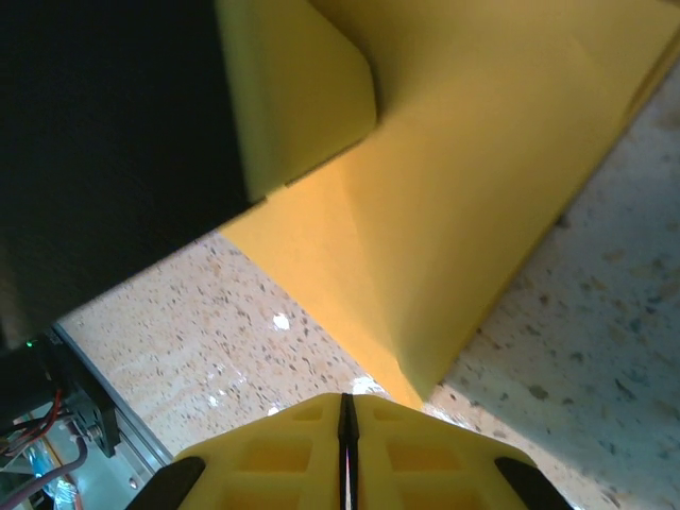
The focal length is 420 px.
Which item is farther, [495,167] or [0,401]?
[0,401]

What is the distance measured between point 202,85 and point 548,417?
0.088 meters

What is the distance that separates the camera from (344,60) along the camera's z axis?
0.073 metres

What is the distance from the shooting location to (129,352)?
0.242 meters

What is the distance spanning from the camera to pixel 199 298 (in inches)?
6.47

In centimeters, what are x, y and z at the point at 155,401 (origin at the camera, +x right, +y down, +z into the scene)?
(-10.8, 8.2, 24.0)

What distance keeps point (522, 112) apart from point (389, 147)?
2.7 centimetres

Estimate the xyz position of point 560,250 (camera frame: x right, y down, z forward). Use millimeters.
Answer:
(39, -2, 73)

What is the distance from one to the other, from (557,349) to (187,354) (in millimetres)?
159

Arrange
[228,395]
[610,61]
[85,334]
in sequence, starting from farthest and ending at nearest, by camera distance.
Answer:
1. [85,334]
2. [228,395]
3. [610,61]

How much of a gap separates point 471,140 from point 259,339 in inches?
3.96

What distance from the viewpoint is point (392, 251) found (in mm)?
97

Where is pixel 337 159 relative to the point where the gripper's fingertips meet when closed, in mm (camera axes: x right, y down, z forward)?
(-2, -58, 5)

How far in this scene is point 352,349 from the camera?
117 millimetres

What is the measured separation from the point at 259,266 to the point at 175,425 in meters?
0.151

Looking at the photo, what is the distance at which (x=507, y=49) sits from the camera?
0.223ft

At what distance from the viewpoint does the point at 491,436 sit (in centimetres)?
9.6

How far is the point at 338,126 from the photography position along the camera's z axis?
7.1 centimetres

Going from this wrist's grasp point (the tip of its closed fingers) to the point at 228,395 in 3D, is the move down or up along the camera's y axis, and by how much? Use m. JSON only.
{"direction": "down", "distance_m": 0.023}

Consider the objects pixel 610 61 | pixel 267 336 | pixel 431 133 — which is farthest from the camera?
pixel 267 336

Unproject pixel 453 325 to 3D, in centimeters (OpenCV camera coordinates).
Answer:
(2.5, 1.5, 9.2)

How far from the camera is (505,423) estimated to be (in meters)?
0.092

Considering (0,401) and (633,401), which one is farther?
(0,401)

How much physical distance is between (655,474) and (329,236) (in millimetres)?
82

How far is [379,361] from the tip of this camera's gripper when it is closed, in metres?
0.021

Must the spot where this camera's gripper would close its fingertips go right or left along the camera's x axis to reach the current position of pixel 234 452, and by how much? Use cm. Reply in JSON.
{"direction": "left", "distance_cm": 1.8}
